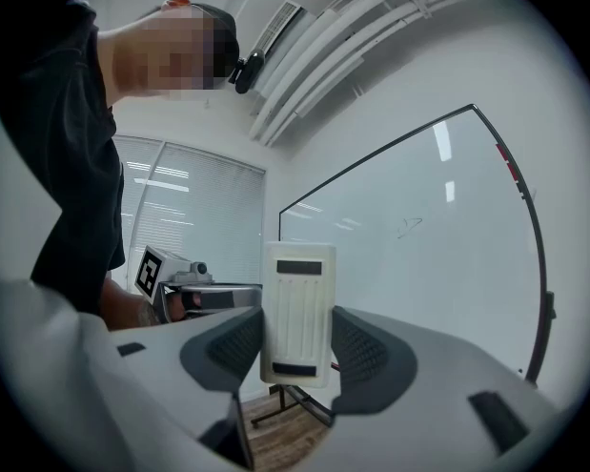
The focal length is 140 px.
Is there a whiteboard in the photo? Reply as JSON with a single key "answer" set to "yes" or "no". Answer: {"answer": "yes"}
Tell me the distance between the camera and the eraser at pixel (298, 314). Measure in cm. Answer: Close to 9.2 centimetres.
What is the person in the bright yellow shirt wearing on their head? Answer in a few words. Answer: A dark cap, but the shirt is dark.
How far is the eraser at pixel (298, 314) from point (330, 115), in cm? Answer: My estimate is 169.9 centimetres.
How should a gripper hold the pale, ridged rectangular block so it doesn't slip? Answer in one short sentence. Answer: Squeeze it evenly from both long sides with the textured pads.
